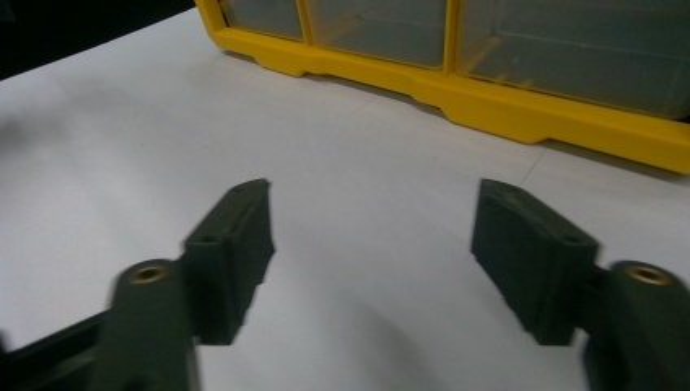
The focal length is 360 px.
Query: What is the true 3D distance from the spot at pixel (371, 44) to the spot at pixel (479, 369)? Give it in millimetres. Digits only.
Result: 204
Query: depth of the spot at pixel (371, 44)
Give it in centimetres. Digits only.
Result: 24.2
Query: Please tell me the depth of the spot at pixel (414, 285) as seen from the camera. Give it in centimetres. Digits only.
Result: 14.9
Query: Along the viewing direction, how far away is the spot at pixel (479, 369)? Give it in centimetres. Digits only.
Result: 12.3
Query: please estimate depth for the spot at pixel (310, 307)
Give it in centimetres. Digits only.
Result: 14.8
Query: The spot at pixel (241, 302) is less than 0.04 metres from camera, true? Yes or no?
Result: No.
